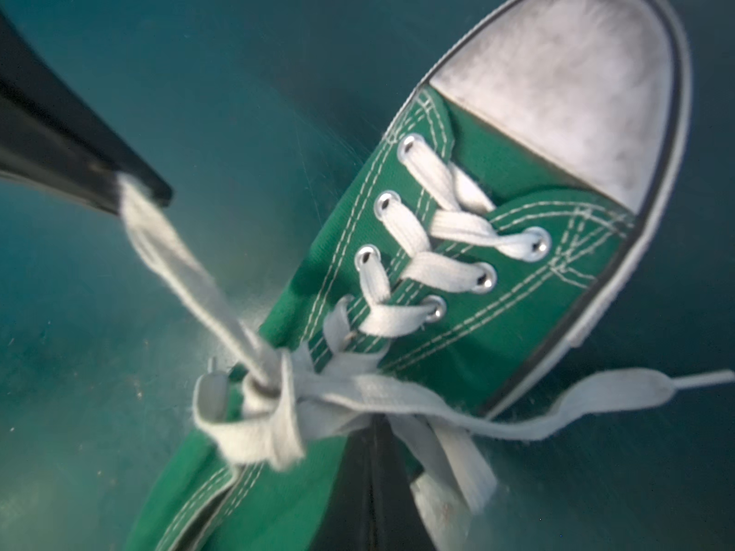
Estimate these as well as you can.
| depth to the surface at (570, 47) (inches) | 3 |
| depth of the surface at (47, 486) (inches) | 8 |
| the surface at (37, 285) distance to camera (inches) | 9 |
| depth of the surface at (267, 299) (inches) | 6 |
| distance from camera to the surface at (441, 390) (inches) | 4 |
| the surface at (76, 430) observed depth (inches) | 8 |
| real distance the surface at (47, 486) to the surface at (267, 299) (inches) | 8 |
